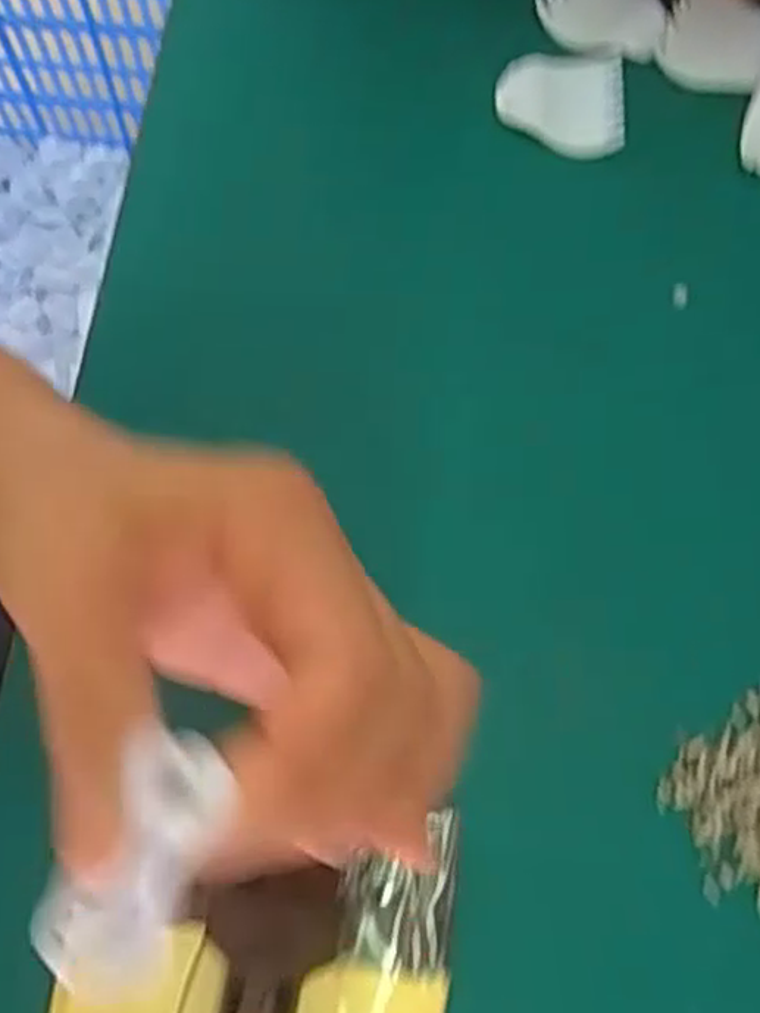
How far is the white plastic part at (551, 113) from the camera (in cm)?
38.0
